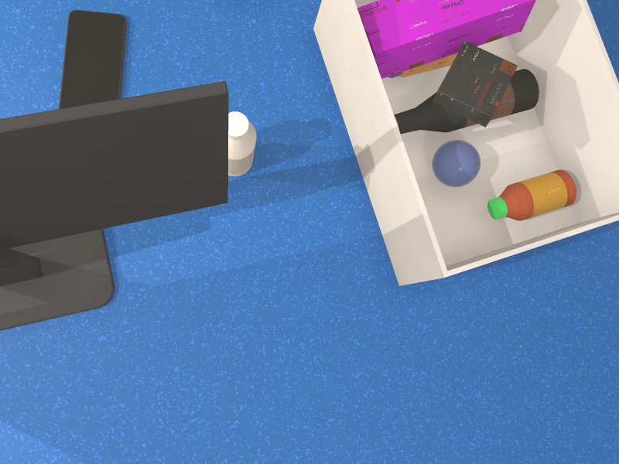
What depth does the camera see the box located at (x=475, y=83) at (m)?
Answer:
Approximately 0.70m.
Which is closer to the camera if you compare the phone located at (x=93, y=58) and the bottle located at (x=240, y=144)?
Answer:
Closer: the bottle
What is the depth value of the surface at (x=401, y=79) (m)?
Answer:
That's 0.84m.
What is the depth value of the surface at (x=539, y=36) (m)?
Answer:
Somewhere near 0.81m.
